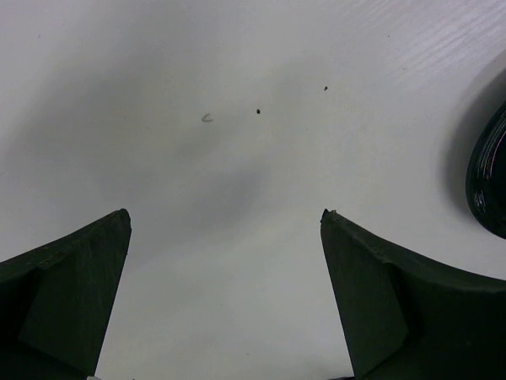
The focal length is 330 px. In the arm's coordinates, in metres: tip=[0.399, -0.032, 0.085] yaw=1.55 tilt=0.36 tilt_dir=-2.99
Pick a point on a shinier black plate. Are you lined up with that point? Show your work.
Shinier black plate: pixel (486, 173)
Going straight down, the gripper lands at: (235, 149)
Gap right in the picture ≈ 0.155 m
Gap up in the picture ≈ -0.009 m
Picture right, in the arm's axes = (cos(yaw), sin(yaw)) = (cos(1.55), sin(1.55)) = (0.021, 1.000)
Picture up, in the arm's axes = (-sin(yaw), cos(yaw)) = (-1.000, 0.021)
Move = gap right × picture right + gap up × picture up = 0.155 × (0.021, 1.000) + (-0.009) × (-1.000, 0.021) = (0.012, 0.155) m
Target = tip + move = (0.399, -0.032) + (0.012, 0.155) = (0.411, 0.123) m
Length of the move = √(0.012² + 0.155²) = 0.155 m
Lined up (within 0.02 m)? 0.155 ≥ 0.02, so no
